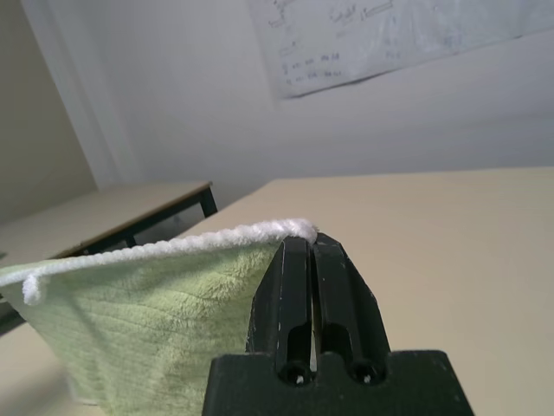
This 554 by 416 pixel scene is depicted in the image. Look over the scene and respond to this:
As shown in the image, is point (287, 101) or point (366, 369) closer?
point (366, 369)

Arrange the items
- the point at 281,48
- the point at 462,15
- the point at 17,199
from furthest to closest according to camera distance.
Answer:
1. the point at 17,199
2. the point at 281,48
3. the point at 462,15

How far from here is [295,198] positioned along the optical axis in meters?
1.001

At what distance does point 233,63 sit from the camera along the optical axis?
165.6 cm

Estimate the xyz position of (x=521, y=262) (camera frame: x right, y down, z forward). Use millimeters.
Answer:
(366, 77, 493)

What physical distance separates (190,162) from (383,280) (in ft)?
5.965

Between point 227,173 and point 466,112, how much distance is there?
1.260 m

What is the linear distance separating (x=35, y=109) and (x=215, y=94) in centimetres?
134.2

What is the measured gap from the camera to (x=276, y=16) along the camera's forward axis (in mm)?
1422

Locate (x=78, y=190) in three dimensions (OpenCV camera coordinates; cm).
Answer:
(-138.8, -13.9, 243.9)

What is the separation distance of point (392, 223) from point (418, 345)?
1.137 feet

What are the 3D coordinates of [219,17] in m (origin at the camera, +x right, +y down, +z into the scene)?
(-0.245, -0.908, 1.600)

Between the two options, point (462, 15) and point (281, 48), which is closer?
point (462, 15)

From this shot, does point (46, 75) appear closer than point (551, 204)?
No

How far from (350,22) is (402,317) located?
1.173 meters

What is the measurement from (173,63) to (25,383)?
179.6 cm

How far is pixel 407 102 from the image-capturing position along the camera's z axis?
124.5 centimetres

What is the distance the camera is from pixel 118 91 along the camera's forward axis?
2.343 meters

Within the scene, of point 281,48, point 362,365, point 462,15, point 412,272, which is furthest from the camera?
point 281,48

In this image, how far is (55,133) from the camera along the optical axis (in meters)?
2.330

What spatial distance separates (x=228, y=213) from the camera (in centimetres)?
99.7

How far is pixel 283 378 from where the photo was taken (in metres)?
0.066

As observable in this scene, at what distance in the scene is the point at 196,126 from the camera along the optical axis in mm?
1999
